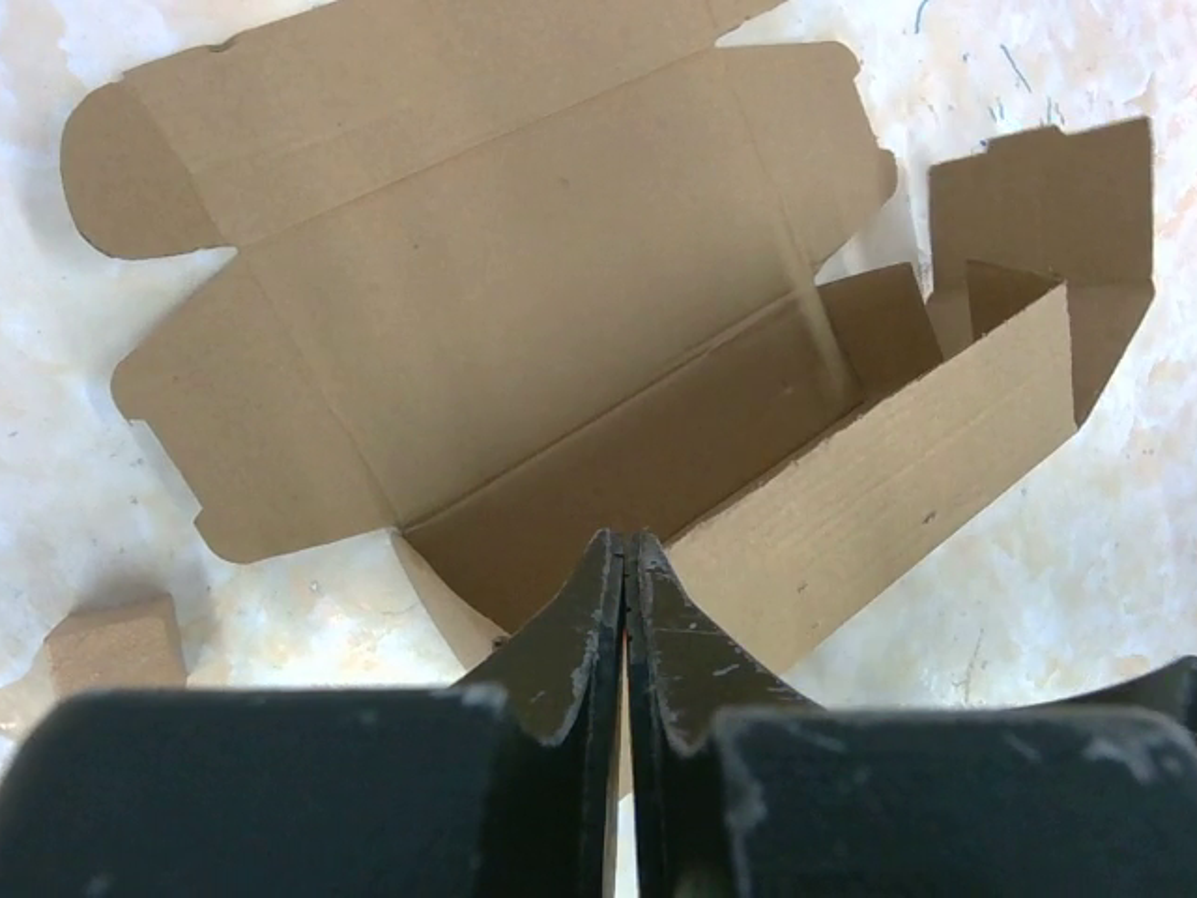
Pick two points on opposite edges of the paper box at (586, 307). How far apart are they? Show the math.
Physical size ≈ 29.1 cm
Opposite edges: (86, 238), (1104, 379)
Size in the image = √((1104 − 86)² + (379 − 238)²) = 1028 px
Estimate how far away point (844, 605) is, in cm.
20.4
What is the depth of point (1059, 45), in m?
0.35
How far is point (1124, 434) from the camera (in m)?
0.38
